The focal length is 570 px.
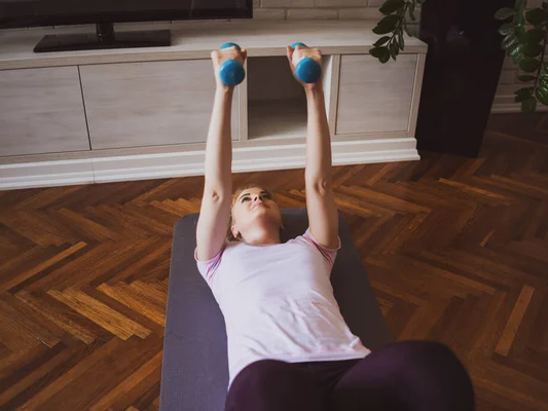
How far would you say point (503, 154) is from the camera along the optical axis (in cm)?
284

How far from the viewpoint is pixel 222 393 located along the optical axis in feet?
4.35

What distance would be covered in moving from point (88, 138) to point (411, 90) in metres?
1.47

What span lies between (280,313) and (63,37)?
1778 mm

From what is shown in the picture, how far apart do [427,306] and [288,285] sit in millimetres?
666

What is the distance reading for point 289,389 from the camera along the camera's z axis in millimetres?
1058

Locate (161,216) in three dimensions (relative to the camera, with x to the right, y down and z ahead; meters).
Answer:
(-0.45, 0.04, 2.27)

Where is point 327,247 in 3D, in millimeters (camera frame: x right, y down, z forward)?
(146, 114, 1549)

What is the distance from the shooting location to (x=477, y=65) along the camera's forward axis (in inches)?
99.7

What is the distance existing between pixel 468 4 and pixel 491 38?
180 millimetres

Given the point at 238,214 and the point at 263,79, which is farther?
the point at 263,79

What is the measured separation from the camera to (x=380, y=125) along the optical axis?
8.89 feet

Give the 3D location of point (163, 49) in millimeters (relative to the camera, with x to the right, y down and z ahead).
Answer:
(-458, -648, 2371)

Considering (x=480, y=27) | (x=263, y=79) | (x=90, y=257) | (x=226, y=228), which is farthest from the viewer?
(x=263, y=79)

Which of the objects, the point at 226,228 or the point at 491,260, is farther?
the point at 491,260

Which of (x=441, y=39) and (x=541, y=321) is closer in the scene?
(x=541, y=321)

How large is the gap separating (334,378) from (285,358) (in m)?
0.12

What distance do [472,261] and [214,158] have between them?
1099 millimetres

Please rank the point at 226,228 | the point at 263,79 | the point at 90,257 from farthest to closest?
the point at 263,79, the point at 90,257, the point at 226,228

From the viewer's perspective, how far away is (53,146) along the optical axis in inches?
96.6

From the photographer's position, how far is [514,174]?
8.68 ft

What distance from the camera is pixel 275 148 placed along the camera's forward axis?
2.64 m

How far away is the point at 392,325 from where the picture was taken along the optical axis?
175 cm
